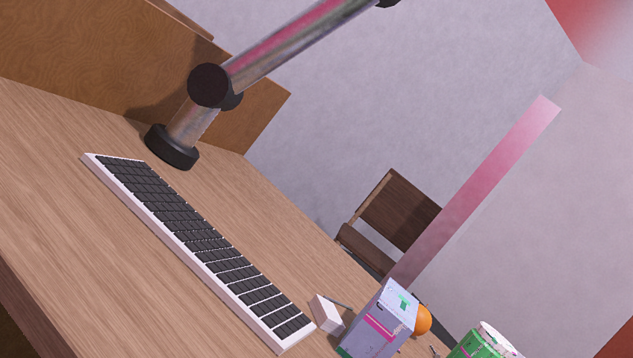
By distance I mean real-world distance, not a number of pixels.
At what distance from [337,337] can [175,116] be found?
46.1 centimetres

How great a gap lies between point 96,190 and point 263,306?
248 mm

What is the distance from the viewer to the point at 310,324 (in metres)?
0.767

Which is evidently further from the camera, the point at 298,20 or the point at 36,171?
the point at 298,20

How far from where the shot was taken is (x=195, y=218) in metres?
0.803

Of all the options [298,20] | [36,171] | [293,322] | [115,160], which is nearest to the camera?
[36,171]

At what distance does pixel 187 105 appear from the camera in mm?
988

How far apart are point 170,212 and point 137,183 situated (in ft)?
0.202

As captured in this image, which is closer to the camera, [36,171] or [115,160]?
[36,171]

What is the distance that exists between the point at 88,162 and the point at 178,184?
0.664 ft

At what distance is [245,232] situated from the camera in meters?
0.958

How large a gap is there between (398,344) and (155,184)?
39.7 cm

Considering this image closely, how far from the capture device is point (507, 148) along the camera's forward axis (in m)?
2.431

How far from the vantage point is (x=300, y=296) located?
0.878 meters

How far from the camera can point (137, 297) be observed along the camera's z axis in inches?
22.23

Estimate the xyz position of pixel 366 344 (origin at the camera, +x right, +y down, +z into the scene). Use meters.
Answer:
(0.067, 0.222, 0.777)

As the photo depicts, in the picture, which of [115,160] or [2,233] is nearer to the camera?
[2,233]

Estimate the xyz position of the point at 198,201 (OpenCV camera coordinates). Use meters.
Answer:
(-0.188, 0.036, 0.930)

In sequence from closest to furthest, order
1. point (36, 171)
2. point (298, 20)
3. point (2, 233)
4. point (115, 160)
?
point (2, 233) → point (36, 171) → point (115, 160) → point (298, 20)

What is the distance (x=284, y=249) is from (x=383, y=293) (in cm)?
25.3

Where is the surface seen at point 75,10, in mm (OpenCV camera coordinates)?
(-342, -241, 826)

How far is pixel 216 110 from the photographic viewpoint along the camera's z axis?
39.27 inches

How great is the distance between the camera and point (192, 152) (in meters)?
1.013
